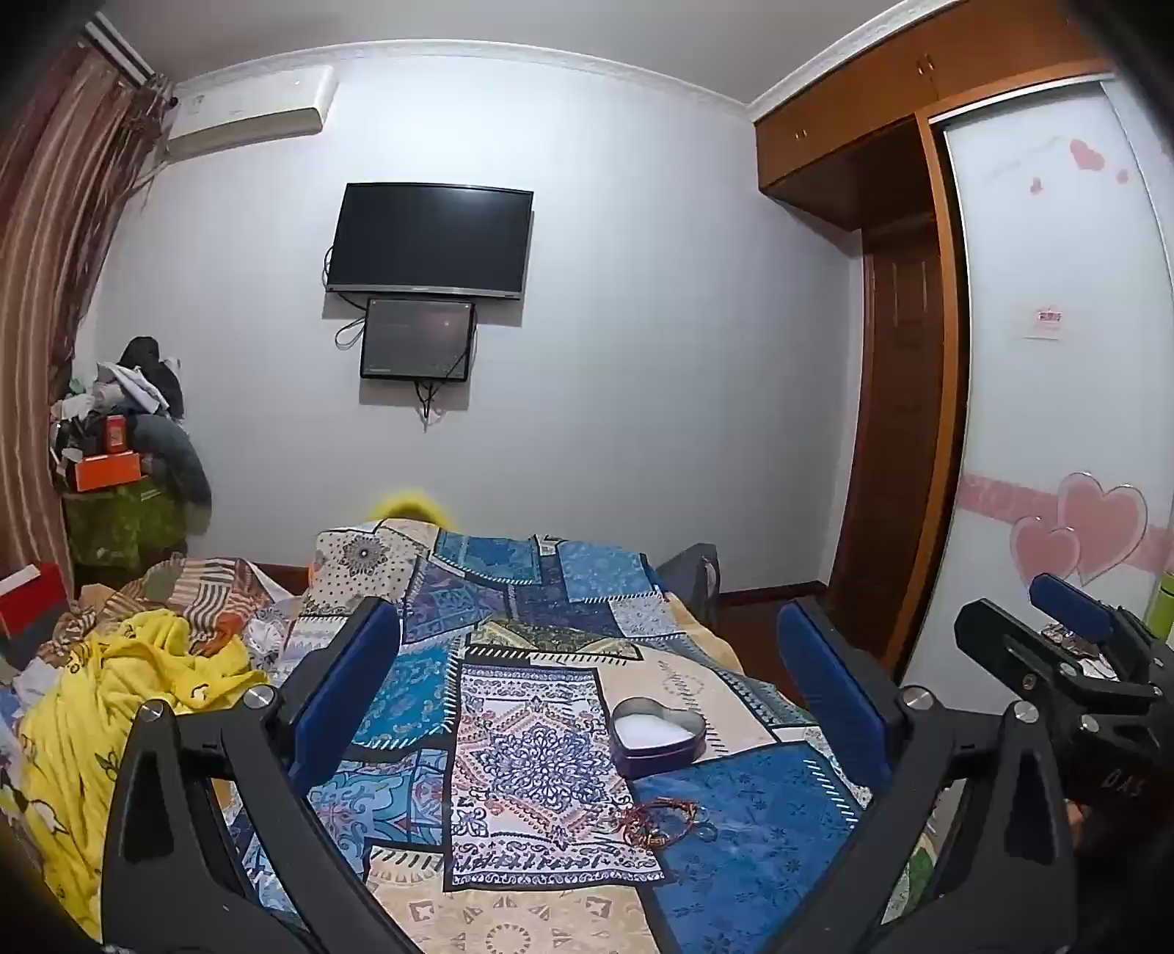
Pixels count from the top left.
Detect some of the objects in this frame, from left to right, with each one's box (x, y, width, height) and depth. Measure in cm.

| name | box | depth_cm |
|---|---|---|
| patchwork bedspread | [276, 520, 593, 434] | 29.6 |
| black flat-screen television | [327, 183, 206, 116] | 136.8 |
| black flat-screen television | [360, 298, 113, 84] | 142.8 |
| red beaded bracelet | [615, 796, 92, 54] | 30.2 |
| wooden wardrobe | [756, 0, 350, 675] | 114.1 |

